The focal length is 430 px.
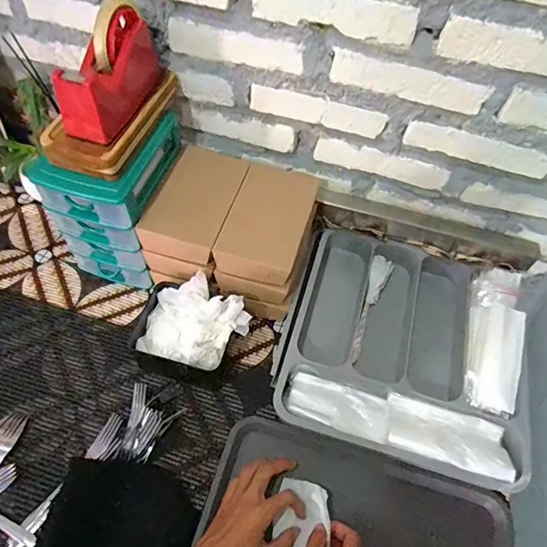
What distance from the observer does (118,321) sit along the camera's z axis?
2.165ft

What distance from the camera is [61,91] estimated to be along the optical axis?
0.494 meters

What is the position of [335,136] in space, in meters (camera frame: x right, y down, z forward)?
(0.089, -0.199, 0.649)

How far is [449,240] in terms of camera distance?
28.16 inches

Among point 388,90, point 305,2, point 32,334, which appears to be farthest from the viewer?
point 32,334

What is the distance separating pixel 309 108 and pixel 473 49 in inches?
8.26

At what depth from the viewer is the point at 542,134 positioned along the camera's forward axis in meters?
0.562

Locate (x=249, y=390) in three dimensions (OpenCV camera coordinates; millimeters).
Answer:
(-36, 169, 618)

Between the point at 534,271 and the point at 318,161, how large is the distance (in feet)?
1.325

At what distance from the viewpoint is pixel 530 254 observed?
2.233ft

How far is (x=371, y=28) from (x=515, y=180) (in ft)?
0.949

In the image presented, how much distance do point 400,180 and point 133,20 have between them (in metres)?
0.421

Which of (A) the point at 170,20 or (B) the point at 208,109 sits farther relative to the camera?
(B) the point at 208,109

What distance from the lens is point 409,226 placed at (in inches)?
28.72

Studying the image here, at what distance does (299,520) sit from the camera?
0.514m

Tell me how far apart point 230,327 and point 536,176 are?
1.508 ft

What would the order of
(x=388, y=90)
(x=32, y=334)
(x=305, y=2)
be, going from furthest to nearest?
(x=32, y=334)
(x=388, y=90)
(x=305, y=2)

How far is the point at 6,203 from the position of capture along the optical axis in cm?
77.3

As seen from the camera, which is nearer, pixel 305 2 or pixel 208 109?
pixel 305 2

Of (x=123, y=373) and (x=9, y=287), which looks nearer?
(x=123, y=373)

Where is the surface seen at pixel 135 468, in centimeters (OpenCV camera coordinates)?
(-17.7, 24.9, 53.7)

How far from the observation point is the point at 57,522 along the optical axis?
1.614 feet

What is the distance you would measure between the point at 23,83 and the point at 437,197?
66.4cm
